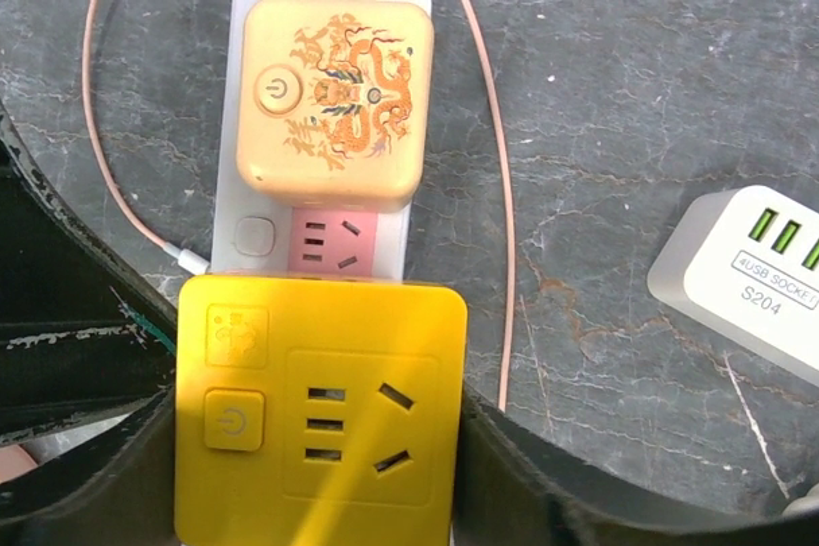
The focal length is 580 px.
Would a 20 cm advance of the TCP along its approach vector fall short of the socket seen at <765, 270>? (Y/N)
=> N.
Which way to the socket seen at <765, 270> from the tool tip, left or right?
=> Right, judging by the image.
